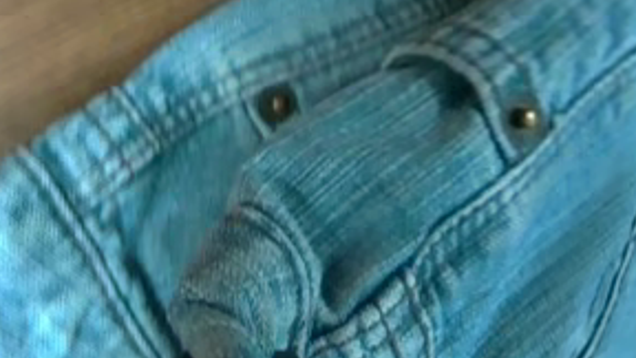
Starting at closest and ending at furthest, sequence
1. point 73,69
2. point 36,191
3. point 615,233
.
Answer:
point 36,191 → point 73,69 → point 615,233

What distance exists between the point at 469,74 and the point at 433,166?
0.070 feet

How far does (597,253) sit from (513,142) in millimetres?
44

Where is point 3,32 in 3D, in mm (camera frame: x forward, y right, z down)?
(149, -69, -32)

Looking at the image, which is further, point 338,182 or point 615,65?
point 615,65

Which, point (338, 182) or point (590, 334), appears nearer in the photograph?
point (338, 182)

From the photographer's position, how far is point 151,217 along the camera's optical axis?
142 millimetres

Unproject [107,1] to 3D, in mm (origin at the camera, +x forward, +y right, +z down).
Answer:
(156, -48, -40)

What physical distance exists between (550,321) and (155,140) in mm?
104

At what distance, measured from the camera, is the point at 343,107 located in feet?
0.492

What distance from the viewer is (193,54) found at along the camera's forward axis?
14.7 centimetres

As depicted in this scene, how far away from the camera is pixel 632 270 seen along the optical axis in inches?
7.52

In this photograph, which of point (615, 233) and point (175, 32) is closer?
point (175, 32)

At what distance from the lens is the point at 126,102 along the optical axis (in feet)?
0.467

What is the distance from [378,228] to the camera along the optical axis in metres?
0.145

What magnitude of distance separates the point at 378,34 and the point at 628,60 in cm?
6.0

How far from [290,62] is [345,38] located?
1.3 cm

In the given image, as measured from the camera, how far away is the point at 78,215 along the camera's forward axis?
0.138 m

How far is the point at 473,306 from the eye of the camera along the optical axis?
16.5cm

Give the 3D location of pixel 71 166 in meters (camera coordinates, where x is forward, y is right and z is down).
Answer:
(0.137, -0.049, -0.002)

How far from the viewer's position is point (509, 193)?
16.2 cm

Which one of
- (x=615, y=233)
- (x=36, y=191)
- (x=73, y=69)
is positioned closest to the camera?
(x=36, y=191)

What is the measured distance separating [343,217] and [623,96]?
0.078 m
